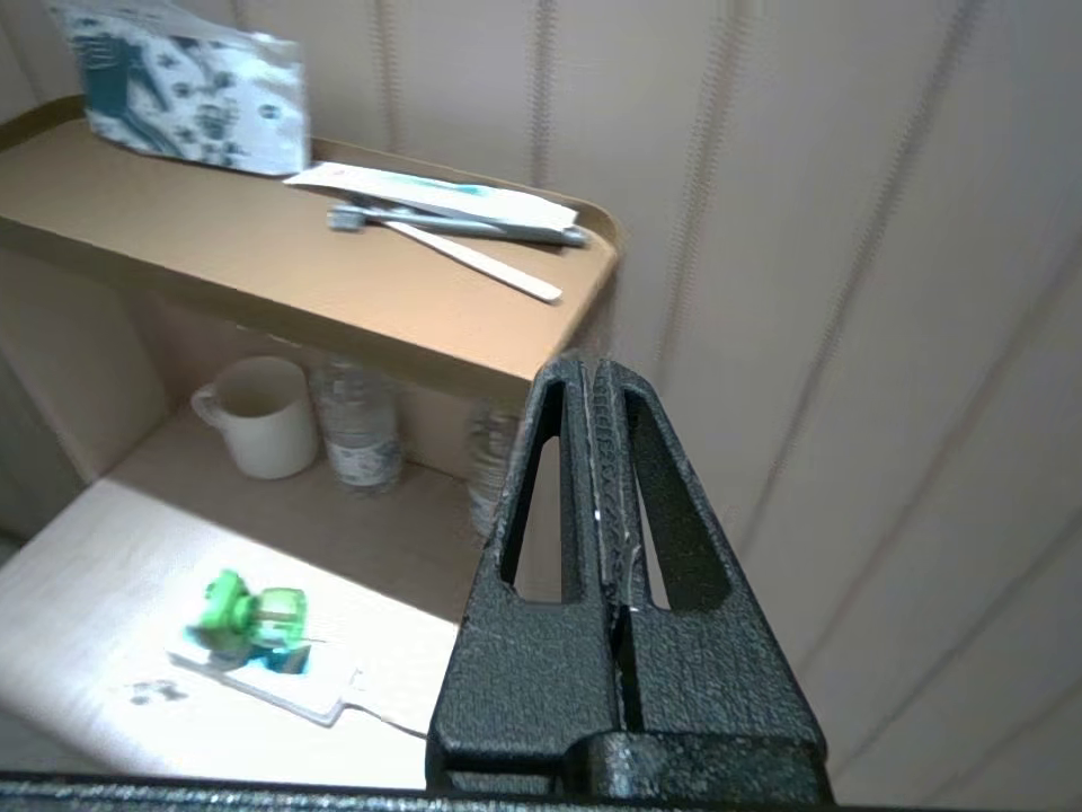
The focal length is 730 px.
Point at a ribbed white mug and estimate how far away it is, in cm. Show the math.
Location: (251, 404)
Endpoints: (230, 365), (306, 466)
Apparent size = sqrt((306 - 230)^2 + (466 - 365)^2) = 126 px
Physical size: about 13.0 cm
Distance from the camera = focal length * physical size / apparent size = 730 * 13.0 / 126 = 75.3 cm
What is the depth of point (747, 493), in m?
0.699
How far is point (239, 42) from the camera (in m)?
0.497
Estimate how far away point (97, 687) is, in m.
0.605
